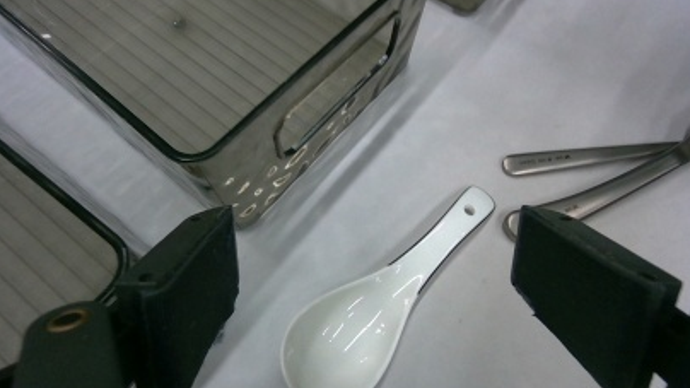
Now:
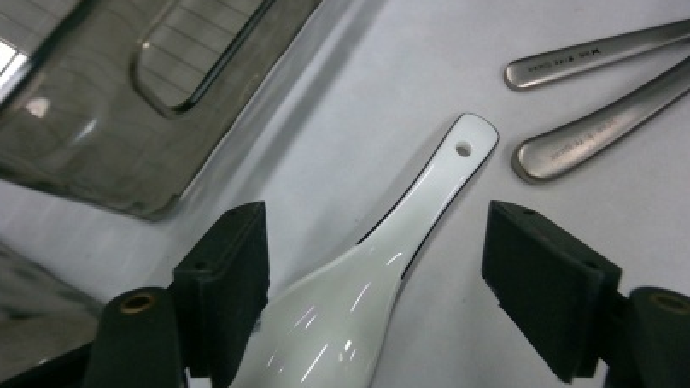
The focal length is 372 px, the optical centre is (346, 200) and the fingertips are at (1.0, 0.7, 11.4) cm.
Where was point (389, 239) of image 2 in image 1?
[412, 264]
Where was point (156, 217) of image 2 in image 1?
[242, 226]
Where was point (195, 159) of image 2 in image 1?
[278, 190]
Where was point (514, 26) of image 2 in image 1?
[511, 131]
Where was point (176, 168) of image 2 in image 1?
[267, 193]
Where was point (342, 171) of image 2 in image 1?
[380, 214]
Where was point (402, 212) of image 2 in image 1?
[422, 247]
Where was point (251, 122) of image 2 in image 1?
[319, 170]
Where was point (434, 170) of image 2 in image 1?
[448, 221]
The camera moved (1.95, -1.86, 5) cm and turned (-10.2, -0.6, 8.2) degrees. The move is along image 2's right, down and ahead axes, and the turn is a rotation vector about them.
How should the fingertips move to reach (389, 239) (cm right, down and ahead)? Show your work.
In image 1: (412, 264)
Lens distortion: small
Without the rotation = (412, 264) rotated by (10.2, 0.6, -8.2) degrees = (419, 187)
Shift in y = 187 − 239 = -52 px
Pixels from centre = 187 − 200 = -13 px
Depth = (focal length × move down − pixels from centre × move ahead) / shift = (372 × (-1.86) − (-13) × 5) / (-52) = (-691.92 − (-65)) / (-52) = -626.92 / (-52) = 12.1 cm
Right of the camera = (x − centre x) × depth / focal length = (389 − 346) × 12.1 / 372 = 1.4 cm
Down from the camera = (y − centre y) × depth / focal length = (239 − 200) × 12.1 / 372 = 1.3 cm
Offset = (right, down, depth) − fingertips = (1.4, 1.3, 12.1) − (1.0, 0.7, 11.4) = (0.4, 0.6, 0.7) cm
Would the fingertips close on that exact spot? maybe
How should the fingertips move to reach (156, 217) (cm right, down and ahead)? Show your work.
In image 1: (242, 226)
Lens distortion: small
Without the rotation = (242, 226) rotated by (10.2, 0.6, -8.2) degrees = (246, 174)
Shift in x = 246 − 156 = 90 px
Pixels from centre = 246 − 346 = -100 px
Depth = (focal length × move right − pixels from centre × move ahead) / shift = (372 × 1.95 − (-100) × 5) / 90 = (725.4 − (-500)) / 90 = 1225.4 / 90 = 13.6 cm
Right of the camera = (x − centre x) × depth / focal length = (156 − 346) × 13.6 / 372 = -6.9 cm
Down from the camera = (y − centre y) × depth / focal length = (217 − 200) × 13.6 / 372 = 0.6 cm
Offset = (right, down, depth) − fingertips = (-6.9, 0.6, 13.6) − (1.0, 0.7, 11.4) = (-7.9, -0.1, 2.2) cm
Would the fingertips close on that exact spot? no
